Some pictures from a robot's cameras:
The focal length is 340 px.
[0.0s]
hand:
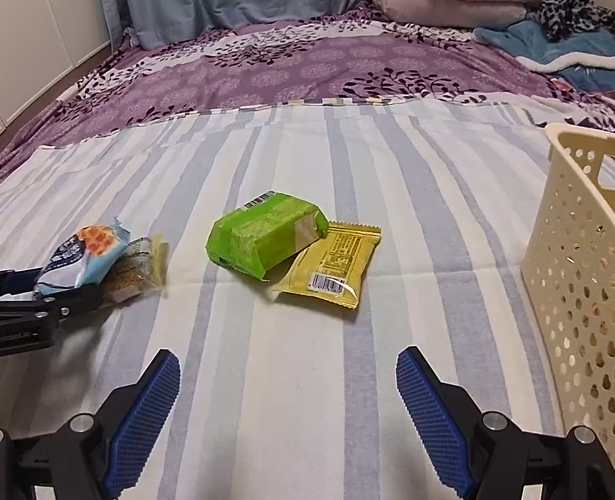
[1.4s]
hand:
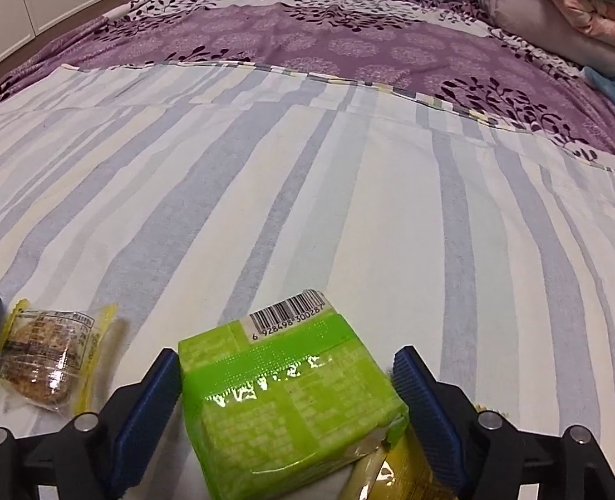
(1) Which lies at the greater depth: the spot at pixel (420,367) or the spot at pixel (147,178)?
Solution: the spot at pixel (147,178)
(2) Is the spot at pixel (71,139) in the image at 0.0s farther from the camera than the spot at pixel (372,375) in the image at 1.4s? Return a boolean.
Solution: true
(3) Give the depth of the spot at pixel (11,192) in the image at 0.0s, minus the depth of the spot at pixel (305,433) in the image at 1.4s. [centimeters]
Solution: 40.0 cm
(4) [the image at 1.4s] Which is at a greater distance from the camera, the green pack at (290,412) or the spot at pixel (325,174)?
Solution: the spot at pixel (325,174)
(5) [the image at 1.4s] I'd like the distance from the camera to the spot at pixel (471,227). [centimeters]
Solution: 19.0 cm
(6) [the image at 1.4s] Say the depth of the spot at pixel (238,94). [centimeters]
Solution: 39.3 cm
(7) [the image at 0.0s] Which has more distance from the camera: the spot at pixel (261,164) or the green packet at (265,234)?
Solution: the spot at pixel (261,164)
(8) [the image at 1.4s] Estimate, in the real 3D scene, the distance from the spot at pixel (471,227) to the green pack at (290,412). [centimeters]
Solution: 15.6 cm
